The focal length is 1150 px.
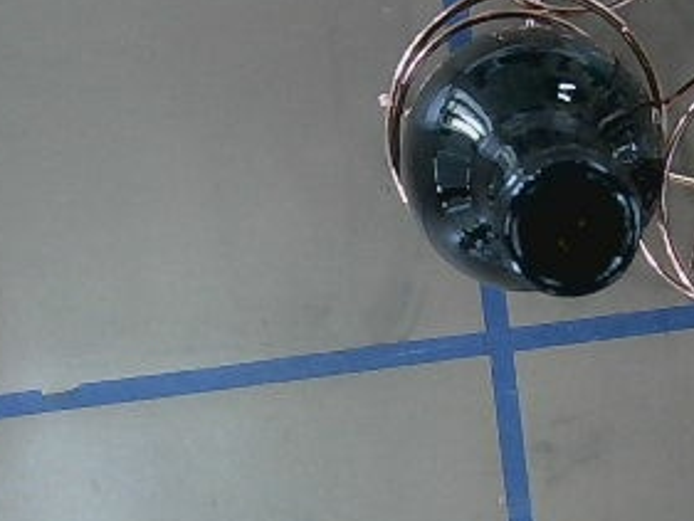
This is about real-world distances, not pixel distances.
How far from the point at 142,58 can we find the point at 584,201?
0.293 m

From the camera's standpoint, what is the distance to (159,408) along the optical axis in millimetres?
477

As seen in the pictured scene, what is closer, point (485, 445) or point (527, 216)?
point (527, 216)

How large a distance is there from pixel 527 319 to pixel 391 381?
61mm

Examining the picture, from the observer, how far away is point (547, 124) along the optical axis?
273 millimetres

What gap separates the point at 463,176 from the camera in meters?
0.288

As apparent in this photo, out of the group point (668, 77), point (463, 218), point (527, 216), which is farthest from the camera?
point (668, 77)

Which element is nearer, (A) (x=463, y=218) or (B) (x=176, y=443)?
(A) (x=463, y=218)

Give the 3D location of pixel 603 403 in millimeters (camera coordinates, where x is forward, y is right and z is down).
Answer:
(462, 105, 59)

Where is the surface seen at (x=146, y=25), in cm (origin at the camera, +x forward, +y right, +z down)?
(46.3, -7.8, -9.2)

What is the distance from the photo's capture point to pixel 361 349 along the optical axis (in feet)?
1.536

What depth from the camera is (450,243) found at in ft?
0.996

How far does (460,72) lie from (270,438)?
0.217 m

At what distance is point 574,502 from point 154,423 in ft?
0.577

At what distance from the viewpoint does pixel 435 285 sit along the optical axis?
464 millimetres

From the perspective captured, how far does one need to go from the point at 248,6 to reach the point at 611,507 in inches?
9.85

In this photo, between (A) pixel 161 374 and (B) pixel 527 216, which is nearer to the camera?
(B) pixel 527 216

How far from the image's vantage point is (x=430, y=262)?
1.518 ft

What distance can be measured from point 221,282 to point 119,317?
0.143 feet

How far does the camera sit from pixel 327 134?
462 mm

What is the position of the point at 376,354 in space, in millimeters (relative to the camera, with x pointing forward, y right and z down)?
(468, 12, 38)

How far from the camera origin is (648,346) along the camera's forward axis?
0.459 metres

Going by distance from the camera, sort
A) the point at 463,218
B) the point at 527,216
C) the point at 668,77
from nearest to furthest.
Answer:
the point at 527,216, the point at 463,218, the point at 668,77
